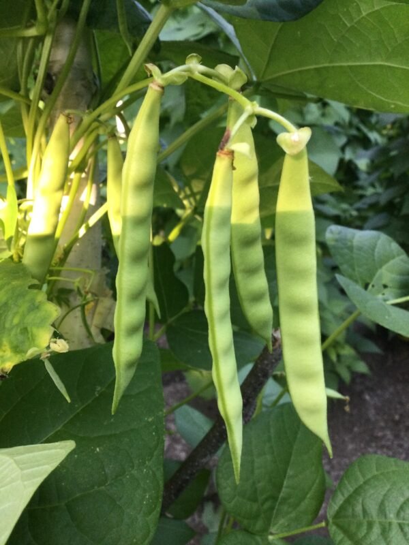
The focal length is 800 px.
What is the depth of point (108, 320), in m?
0.413
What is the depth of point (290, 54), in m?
0.364
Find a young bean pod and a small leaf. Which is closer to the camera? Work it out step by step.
Young bean pod: pixel (221, 300), depth ≈ 30.5 cm
Small leaf: pixel (274, 474), depth ≈ 40.5 cm
Comparison: 30.5 < 40.5
Closer: young bean pod
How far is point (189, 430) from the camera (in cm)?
56.9
